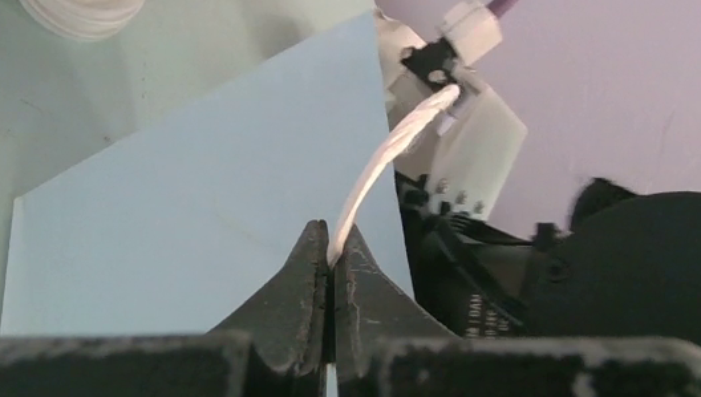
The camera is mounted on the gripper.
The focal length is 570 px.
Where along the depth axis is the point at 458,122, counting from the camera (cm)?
23 cm

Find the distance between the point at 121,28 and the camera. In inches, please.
17 in

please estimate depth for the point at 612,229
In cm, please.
11 cm

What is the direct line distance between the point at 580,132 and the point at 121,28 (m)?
0.62 m

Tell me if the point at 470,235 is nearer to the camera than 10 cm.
no

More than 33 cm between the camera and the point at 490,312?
no

